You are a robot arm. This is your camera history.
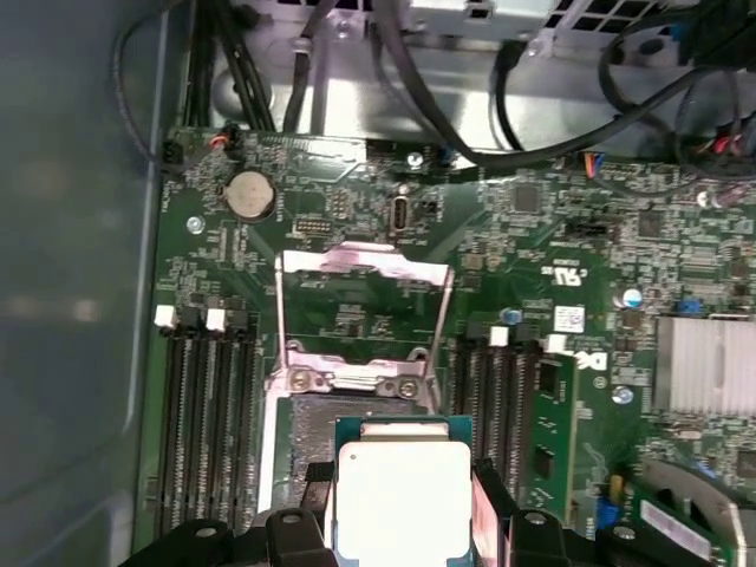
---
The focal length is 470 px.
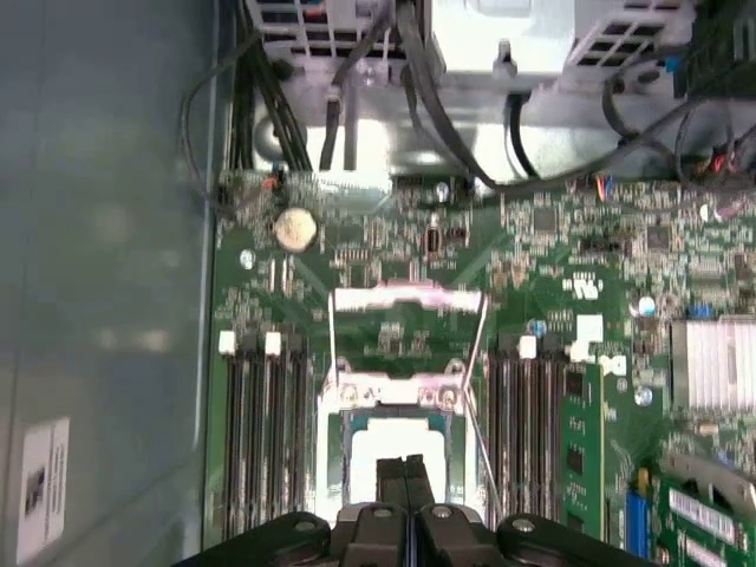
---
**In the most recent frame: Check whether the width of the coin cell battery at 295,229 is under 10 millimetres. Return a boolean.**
false

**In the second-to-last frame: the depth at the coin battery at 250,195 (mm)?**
Estimated at 201 millimetres.

